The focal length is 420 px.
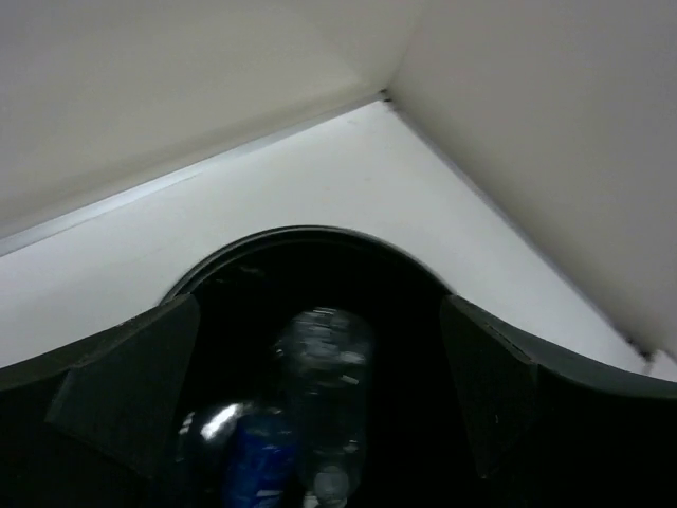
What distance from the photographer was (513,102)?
0.725m

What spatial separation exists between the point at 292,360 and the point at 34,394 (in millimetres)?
309

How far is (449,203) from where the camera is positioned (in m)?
0.744

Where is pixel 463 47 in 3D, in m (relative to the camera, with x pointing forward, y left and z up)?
(0.733, -0.219, 0.380)

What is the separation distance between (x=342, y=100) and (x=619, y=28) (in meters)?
0.440

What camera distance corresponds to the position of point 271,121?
67.9 centimetres

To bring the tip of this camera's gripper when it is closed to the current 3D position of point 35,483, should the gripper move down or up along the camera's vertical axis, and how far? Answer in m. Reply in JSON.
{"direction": "down", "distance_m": 0.021}

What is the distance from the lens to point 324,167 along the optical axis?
27.05 inches

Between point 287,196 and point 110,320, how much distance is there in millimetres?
296

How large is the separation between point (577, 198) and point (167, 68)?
2.248 feet

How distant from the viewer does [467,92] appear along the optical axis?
0.772 meters

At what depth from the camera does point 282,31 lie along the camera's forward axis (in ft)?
1.741

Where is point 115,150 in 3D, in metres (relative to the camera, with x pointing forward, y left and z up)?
(0.500, 0.275, 0.133)

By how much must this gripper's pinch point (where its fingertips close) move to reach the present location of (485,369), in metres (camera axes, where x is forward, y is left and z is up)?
(-0.039, -0.044, -0.013)

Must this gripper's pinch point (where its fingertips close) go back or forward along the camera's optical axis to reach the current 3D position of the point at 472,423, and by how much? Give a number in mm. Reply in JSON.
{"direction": "back", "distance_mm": 30}

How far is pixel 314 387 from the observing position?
36.7 cm

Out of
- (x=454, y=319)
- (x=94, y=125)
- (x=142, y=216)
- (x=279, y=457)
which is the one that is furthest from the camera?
(x=142, y=216)

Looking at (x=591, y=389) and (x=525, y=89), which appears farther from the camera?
(x=525, y=89)

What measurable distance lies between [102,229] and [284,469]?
1.202 ft

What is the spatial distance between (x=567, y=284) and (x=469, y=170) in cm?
29.0

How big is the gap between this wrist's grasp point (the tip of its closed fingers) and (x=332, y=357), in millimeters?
225

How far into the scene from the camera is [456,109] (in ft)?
2.629

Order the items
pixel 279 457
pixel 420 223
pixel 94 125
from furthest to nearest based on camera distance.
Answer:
pixel 420 223 > pixel 94 125 > pixel 279 457

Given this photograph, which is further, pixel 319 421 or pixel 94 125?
pixel 94 125

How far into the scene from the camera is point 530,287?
2.319ft

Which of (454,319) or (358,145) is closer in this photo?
(454,319)

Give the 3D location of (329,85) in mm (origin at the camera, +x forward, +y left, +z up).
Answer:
(711, 20, 301)
